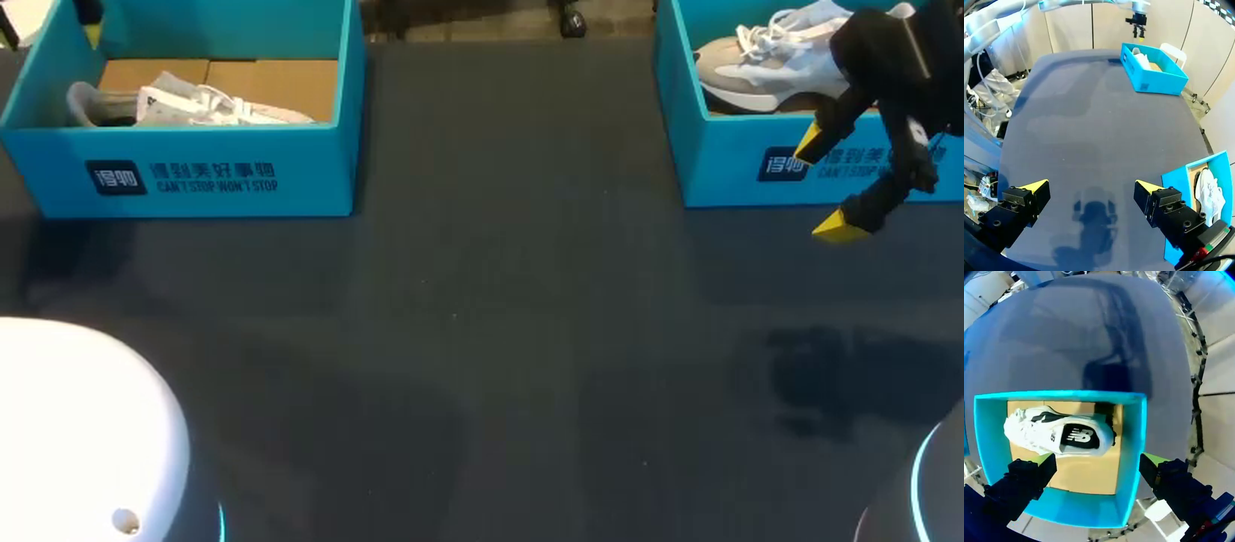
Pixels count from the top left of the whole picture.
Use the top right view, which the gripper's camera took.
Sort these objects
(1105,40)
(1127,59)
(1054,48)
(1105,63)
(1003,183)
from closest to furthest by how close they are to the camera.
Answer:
(1003,183), (1127,59), (1105,63), (1105,40), (1054,48)

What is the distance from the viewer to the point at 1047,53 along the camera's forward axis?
1.639m

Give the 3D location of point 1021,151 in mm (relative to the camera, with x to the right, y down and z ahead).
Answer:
(-311, 63, 397)

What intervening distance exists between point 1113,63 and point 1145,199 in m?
0.813

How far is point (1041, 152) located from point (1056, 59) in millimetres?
736

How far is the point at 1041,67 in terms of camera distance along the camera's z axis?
67.4 cm

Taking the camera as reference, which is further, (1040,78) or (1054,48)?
(1054,48)

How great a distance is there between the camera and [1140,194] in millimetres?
105

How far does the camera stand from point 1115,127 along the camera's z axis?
457mm

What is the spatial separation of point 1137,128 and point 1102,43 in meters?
1.647

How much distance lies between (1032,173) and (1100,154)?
0.839ft

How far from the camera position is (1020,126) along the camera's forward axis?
1.479 feet

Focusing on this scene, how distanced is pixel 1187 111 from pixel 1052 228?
2.687ft

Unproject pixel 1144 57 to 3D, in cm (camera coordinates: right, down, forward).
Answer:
(27.3, -46.4, 56.0)

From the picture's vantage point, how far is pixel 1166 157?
15.97 inches

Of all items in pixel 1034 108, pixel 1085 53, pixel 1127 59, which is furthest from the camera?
pixel 1085 53

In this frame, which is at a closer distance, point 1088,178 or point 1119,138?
point 1088,178

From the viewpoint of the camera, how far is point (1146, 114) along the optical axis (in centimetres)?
49.1

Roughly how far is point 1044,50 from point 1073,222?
2.385 meters

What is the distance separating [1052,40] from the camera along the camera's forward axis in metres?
1.410

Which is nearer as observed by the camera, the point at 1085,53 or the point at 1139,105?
the point at 1139,105

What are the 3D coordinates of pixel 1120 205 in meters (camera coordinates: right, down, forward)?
(0.069, 0.223, 0.328)

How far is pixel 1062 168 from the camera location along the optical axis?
37.8 centimetres
